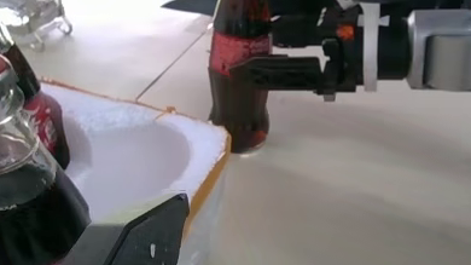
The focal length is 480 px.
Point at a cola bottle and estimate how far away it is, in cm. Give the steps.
Location: (240, 21)
Opposite edges: (212, 42), (271, 44)
Apparent span = √((271 − 212)² + (44 − 42)²) = 59 px
Actual span ≈ 4.7 cm
Depth = focal length × actual span / apparent span = 480 × 4.7 / 59 = 38.2 cm
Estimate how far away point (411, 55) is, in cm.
35.9
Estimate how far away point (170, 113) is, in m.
0.281
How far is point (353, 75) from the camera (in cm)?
36.4
